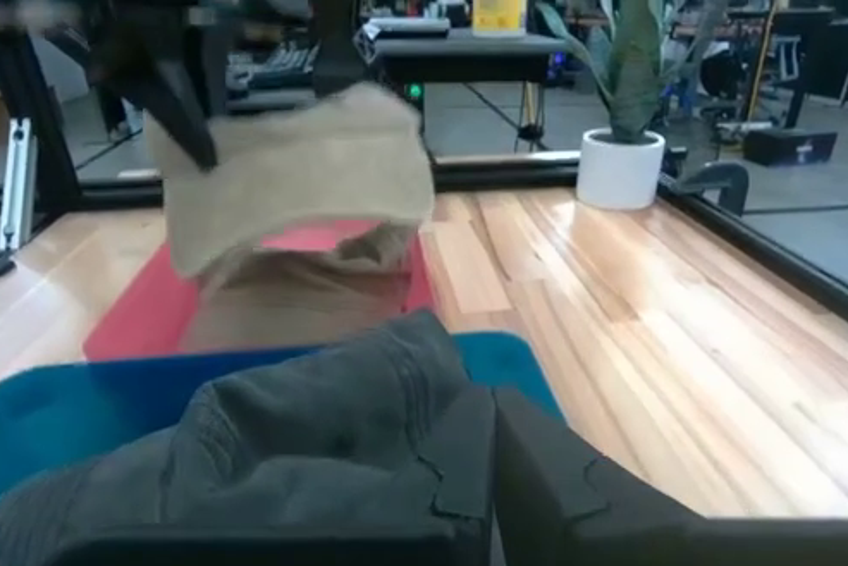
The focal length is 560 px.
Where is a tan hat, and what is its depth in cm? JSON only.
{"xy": [325, 162], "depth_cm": 30.8}
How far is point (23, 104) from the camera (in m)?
0.607
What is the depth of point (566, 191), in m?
0.729
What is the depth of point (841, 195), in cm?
346.5
